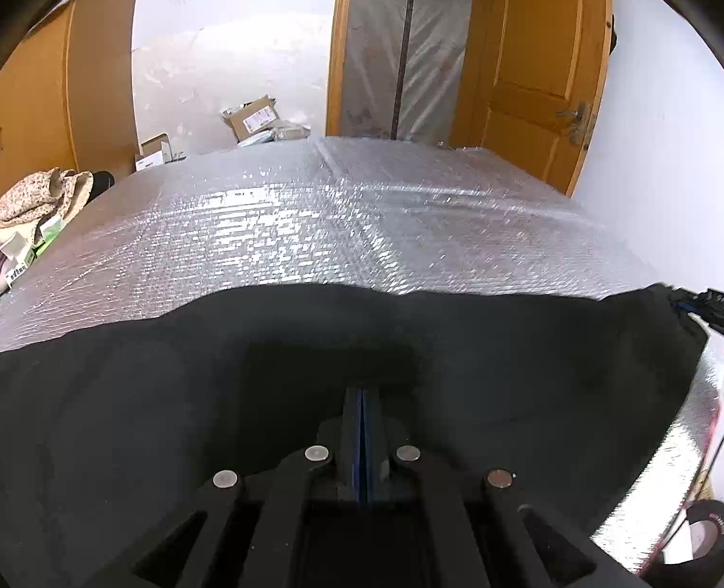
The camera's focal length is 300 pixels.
In terms of distance to the camera, between the black cloth seen at x=173, y=411 and the foil mat seen at x=340, y=229 the larger belongs to the foil mat.
In terms of distance to the camera, between pixel x=444, y=200 and pixel x=389, y=477 the larger belongs to pixel x=444, y=200.
In terms of distance to the camera, between pixel x=299, y=470 and pixel x=237, y=104 the larger belongs to pixel x=237, y=104.
In terms of distance to the camera, between pixel x=391, y=214 and pixel x=273, y=269 the larger belongs to pixel x=391, y=214.
In this image, the depth of pixel x=231, y=273 is roughly 0.198 m.
